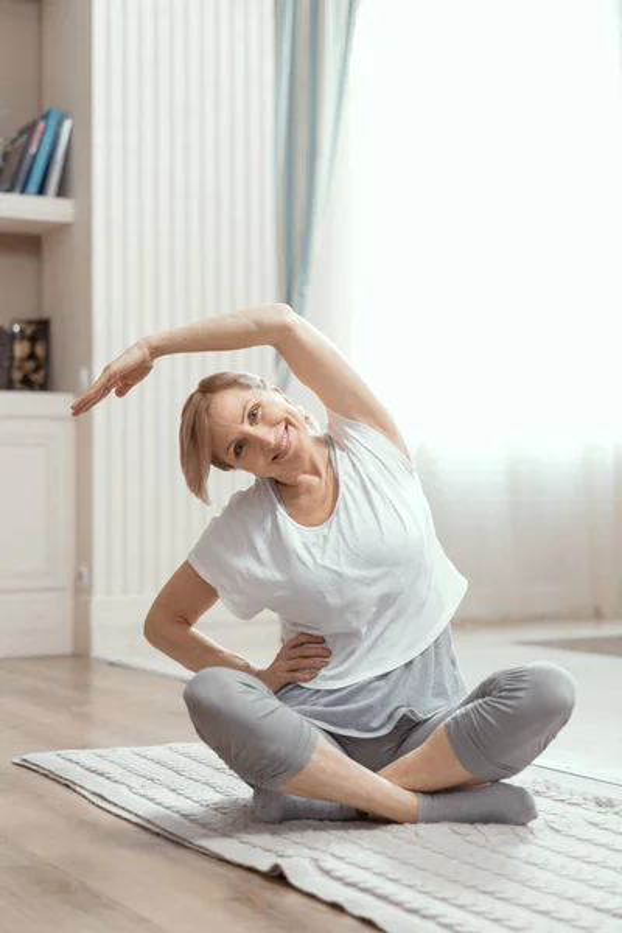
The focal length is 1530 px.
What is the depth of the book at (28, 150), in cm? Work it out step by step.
Edges: (41, 117), (16, 192)
Physical size ≈ 22.8 cm
Size in the image = √((41 - 16)² + (192 - 117)²) = 79 px
Depth = focal length × physical size / size in the image = 1530 × 22.8 / 79 = 441.6 cm
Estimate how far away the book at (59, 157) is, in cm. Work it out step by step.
Edges: (67, 117), (49, 197)
Physical size ≈ 23.5 cm
Size in the image = √((67 - 49)² + (197 - 117)²) = 82 px
Depth = focal length × physical size / size in the image = 1530 × 23.5 / 82 = 438.5 cm
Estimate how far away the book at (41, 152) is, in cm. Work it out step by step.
Edges: (56, 109), (30, 194)
Physical size ≈ 25.4 cm
Size in the image = √((56 - 30)² + (194 - 109)²) = 89 px
Depth = focal length × physical size / size in the image = 1530 × 25.4 / 89 = 436.7 cm
